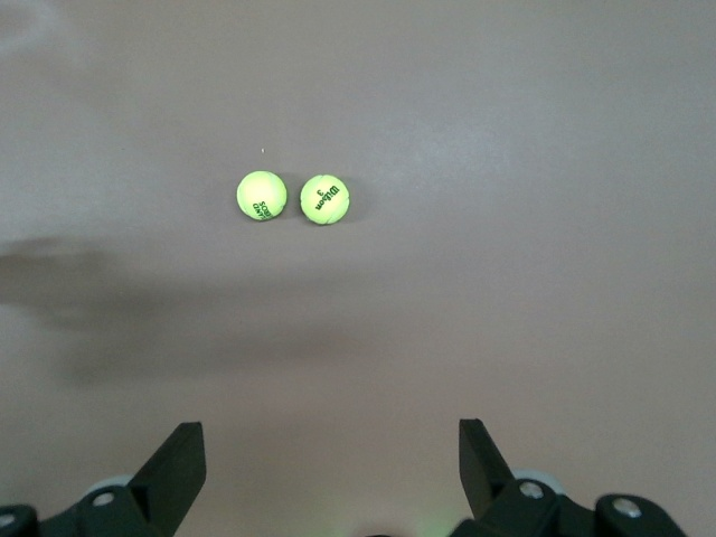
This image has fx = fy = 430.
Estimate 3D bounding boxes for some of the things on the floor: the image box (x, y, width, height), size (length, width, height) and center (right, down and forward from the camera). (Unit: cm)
yellow tennis ball: [301, 175, 48, 50]; [6.4, 6.2, 6.0]; [-4.4, -9.8, 61.1] cm
yellow tennis ball: [236, 171, 52, 49]; [6.7, 6.4, 6.2]; [-13.1, -10.2, 61.3] cm

